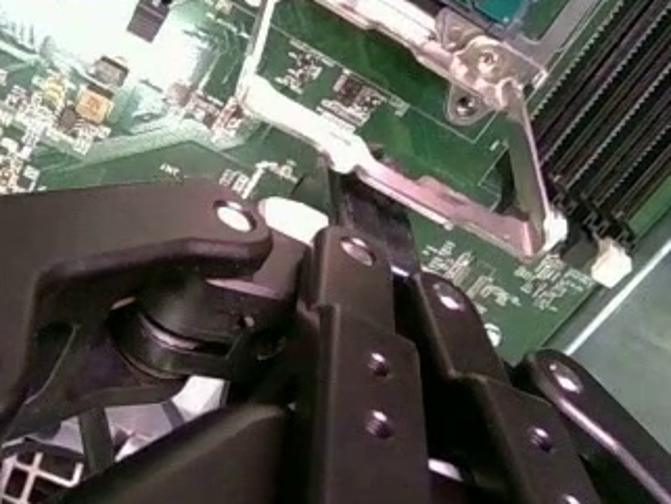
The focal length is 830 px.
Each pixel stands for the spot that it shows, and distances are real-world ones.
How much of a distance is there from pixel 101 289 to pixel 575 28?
0.448 feet

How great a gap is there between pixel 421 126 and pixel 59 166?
0.090m

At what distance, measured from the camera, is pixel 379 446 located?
8.2cm

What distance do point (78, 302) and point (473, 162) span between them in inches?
5.24

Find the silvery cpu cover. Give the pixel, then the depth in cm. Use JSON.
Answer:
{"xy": [398, 13], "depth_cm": 18.4}

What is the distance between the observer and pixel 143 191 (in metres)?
0.111

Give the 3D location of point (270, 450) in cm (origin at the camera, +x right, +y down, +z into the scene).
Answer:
(-0.7, 2.0, 8.4)

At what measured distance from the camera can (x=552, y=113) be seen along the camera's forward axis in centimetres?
20.0

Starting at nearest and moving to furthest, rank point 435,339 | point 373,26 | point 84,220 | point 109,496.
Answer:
point 109,496, point 84,220, point 435,339, point 373,26

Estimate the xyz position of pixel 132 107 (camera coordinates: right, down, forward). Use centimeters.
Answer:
(-4.9, -3.5, 19.6)

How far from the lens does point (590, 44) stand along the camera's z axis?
0.193 m

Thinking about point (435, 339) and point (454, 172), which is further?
point (454, 172)

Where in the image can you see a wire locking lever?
(531, 170)

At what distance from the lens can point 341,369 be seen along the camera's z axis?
0.298ft

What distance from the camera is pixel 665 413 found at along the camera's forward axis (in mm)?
193

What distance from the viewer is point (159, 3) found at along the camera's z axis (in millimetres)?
182

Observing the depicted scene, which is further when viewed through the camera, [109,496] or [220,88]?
[220,88]

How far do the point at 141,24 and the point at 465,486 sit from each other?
0.436 ft

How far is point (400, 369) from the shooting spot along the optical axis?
9.8 cm
